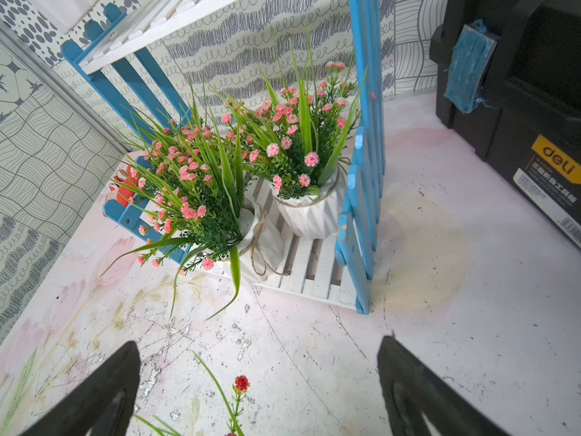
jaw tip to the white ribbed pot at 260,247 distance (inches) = 7.6
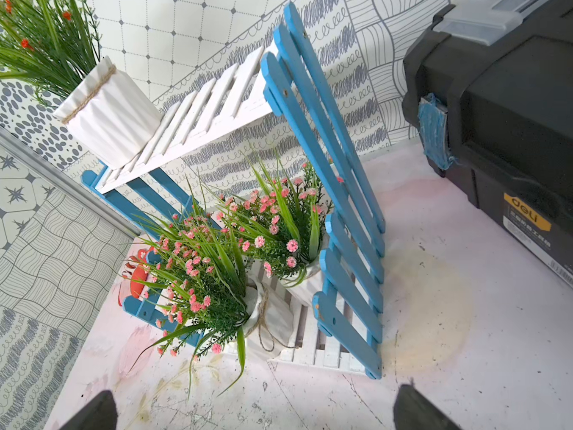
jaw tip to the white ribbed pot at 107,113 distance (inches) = 12.0
